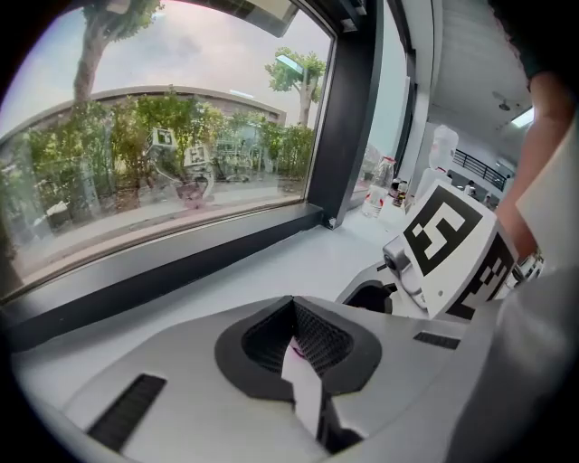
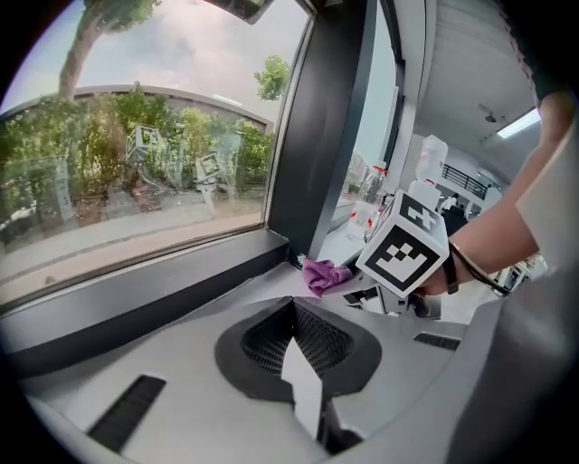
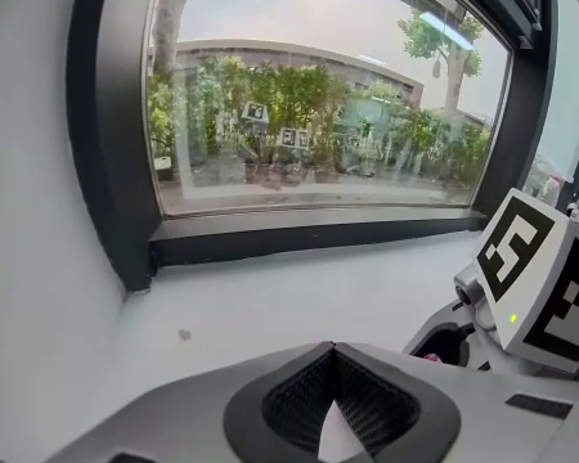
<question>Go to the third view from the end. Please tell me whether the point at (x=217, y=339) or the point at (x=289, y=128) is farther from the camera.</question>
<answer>The point at (x=289, y=128).</answer>
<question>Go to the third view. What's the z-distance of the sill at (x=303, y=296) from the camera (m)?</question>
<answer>0.265 m.</answer>
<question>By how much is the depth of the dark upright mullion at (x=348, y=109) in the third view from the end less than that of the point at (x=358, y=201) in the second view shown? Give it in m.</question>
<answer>0.204 m.</answer>
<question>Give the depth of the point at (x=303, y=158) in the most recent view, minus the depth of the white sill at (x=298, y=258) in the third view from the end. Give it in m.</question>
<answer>0.084 m.</answer>
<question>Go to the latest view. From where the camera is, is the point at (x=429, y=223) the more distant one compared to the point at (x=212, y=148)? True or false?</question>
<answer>True.</answer>
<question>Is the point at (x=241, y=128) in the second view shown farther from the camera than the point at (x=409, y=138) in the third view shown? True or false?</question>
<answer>False.</answer>
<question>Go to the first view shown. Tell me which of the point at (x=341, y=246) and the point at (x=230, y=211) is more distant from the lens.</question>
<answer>The point at (x=341, y=246).</answer>
